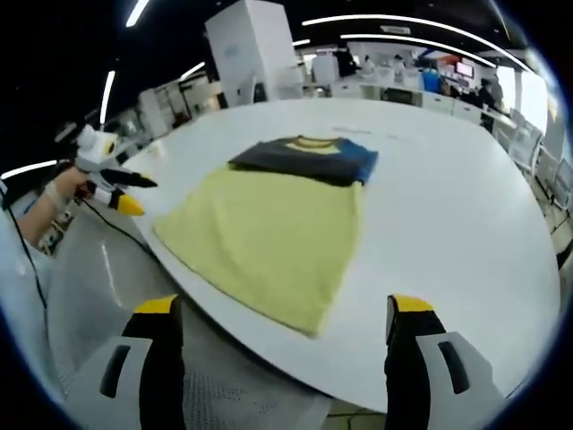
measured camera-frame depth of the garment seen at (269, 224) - 28.3cm.
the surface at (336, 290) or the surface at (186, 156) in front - The surface at (336, 290).
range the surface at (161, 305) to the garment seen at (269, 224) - 21.0cm.
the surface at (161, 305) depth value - 8.2cm.
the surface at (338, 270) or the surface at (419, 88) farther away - The surface at (419, 88).
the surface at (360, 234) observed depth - 23.5cm.
